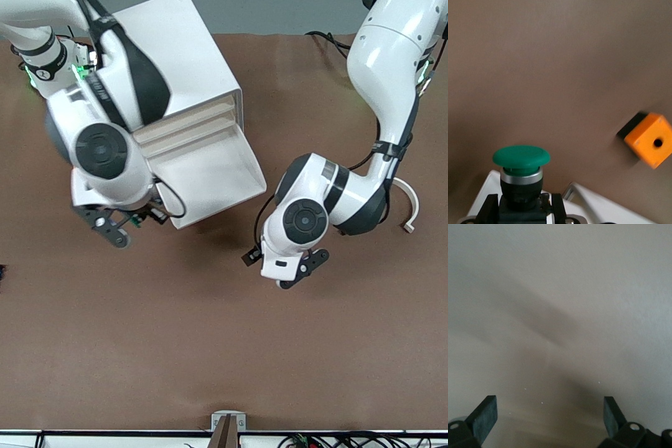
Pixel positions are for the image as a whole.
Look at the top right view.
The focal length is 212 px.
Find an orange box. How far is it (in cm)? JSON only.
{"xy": [652, 139], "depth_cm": 39.1}
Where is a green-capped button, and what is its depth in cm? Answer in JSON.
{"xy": [521, 158], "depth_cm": 13.3}
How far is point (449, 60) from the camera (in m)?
0.358
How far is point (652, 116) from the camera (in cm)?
39.9
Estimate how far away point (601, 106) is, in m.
0.423
